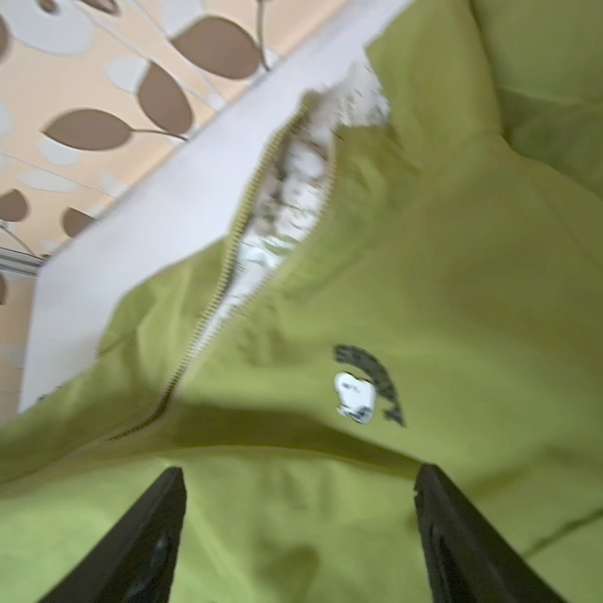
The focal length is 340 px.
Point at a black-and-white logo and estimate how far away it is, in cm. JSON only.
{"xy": [355, 397], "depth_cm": 20.6}
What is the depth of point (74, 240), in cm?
64.4
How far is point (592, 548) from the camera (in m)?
0.132
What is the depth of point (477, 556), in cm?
6.4
